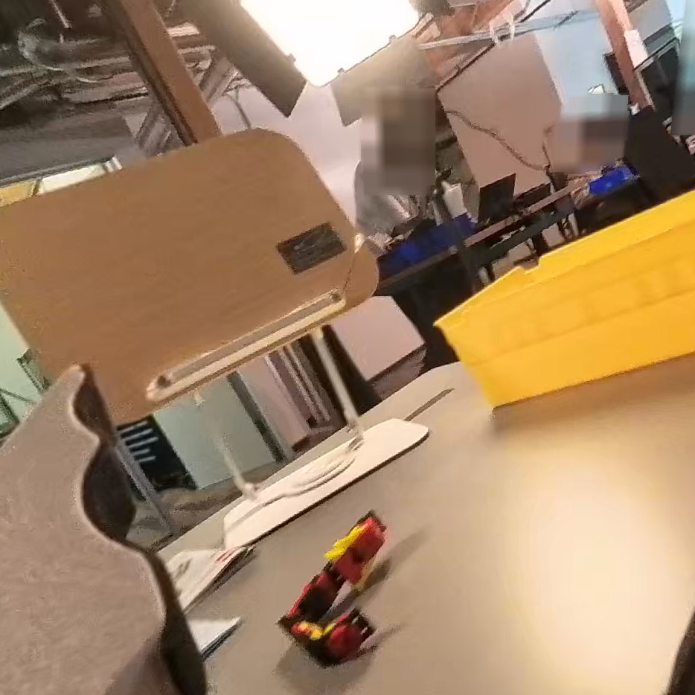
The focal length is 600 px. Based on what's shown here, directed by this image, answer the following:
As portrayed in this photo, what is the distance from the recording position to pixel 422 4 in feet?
3.20

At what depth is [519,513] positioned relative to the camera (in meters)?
0.35

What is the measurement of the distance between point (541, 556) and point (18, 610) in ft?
0.88

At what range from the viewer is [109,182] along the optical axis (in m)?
0.66

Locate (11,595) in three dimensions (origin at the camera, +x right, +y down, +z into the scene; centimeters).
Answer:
(-4.0, 3.1, 7.8)

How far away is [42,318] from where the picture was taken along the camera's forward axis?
23.53 inches

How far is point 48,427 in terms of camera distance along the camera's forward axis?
0.11 metres

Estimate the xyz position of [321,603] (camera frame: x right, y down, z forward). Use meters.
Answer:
(-0.013, 0.155, 0.349)

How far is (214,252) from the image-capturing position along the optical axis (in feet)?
2.16

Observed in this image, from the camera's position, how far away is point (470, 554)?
33.2 centimetres

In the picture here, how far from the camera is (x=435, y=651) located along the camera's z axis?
10.36 inches

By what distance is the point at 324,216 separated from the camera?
705 mm

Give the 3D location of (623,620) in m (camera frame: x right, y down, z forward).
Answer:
(0.111, 0.111, 0.217)
